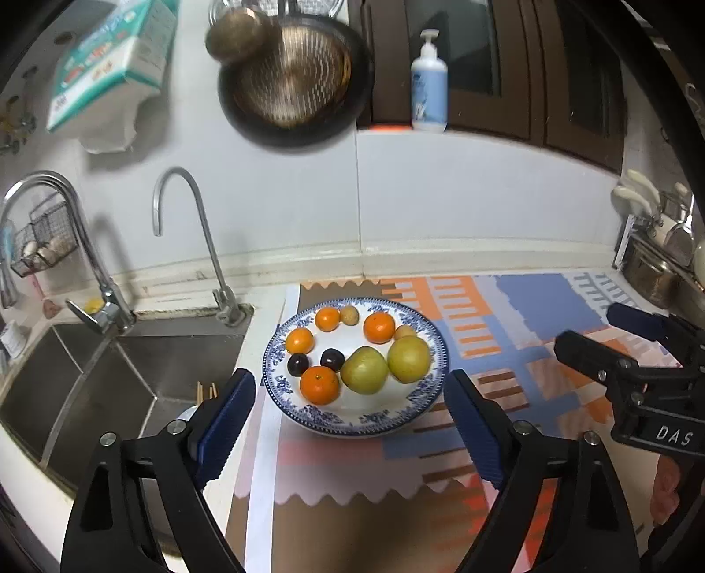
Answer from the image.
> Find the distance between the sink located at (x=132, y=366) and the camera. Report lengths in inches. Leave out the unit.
17.0
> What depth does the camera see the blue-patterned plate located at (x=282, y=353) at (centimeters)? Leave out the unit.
31.9
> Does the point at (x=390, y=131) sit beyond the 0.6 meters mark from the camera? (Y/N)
N.
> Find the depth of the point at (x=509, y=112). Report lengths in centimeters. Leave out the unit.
36.3
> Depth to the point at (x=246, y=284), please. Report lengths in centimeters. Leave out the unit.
47.0
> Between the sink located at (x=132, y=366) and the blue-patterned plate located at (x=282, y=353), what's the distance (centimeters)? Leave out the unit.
40.6
